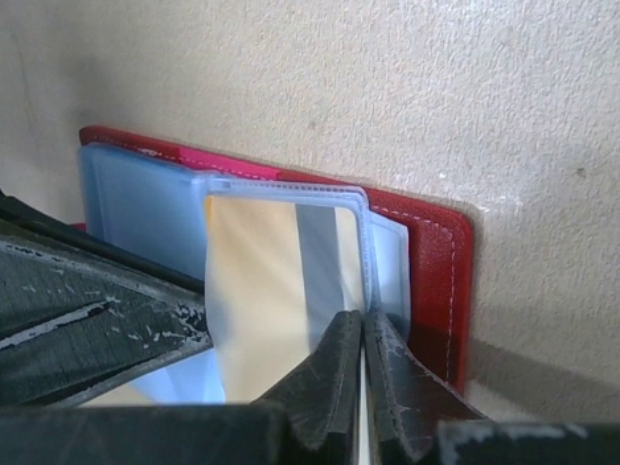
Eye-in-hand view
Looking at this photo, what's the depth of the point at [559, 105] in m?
Approx. 0.104 meters
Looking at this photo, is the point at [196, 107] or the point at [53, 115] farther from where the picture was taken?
The point at [53, 115]
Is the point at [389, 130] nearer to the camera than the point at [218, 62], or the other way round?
The point at [389, 130]
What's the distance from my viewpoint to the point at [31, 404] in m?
Approx. 0.177 meters
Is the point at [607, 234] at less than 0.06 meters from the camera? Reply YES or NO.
NO
